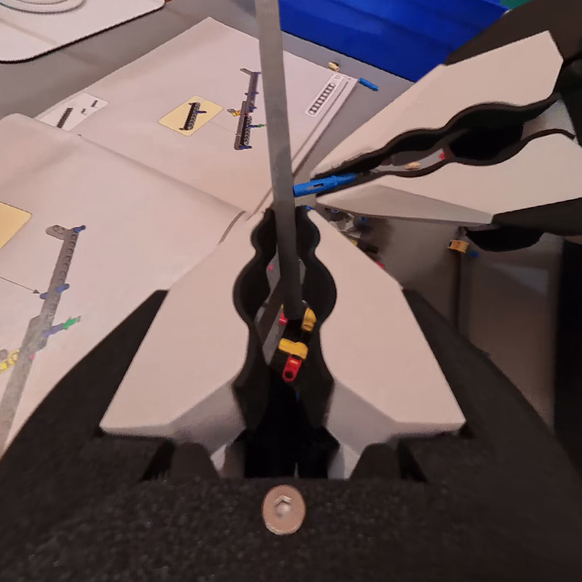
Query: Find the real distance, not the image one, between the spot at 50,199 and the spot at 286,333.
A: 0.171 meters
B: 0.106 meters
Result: A
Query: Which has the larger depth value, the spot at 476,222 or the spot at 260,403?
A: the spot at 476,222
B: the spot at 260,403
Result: A
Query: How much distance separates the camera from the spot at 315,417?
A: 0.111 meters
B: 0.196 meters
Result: B
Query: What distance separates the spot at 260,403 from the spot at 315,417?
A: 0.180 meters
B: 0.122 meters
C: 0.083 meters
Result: B
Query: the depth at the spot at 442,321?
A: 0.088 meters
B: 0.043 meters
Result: A
